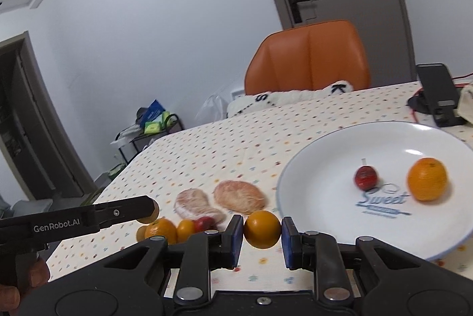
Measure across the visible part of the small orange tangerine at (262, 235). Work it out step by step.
Physical size: about 2.1 cm
Edge pixels: (262, 210), (262, 249)
Size in pixels = 249 - 210 = 39 px
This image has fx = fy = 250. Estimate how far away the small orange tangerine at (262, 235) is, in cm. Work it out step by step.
Distance = focal length * physical size / size in pixels = 250 * 2.1 / 39 = 13.5 cm
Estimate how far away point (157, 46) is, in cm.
168.3
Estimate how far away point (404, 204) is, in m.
0.209
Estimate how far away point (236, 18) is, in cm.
152.1
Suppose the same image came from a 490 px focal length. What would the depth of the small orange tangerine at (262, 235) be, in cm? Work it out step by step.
Distance = focal length * physical size / size in pixels = 490 * 2.1 / 39 = 26.4 cm
